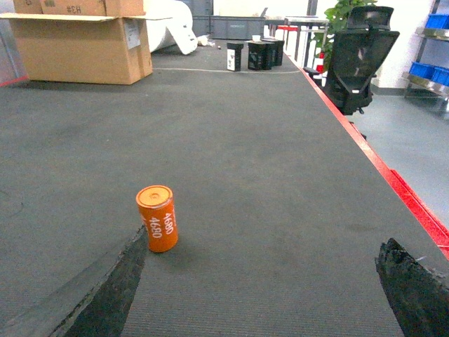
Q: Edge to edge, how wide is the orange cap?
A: Approximately 1.6 inches.
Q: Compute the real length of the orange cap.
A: Approximately 3.5 inches.
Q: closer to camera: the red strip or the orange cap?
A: The orange cap.
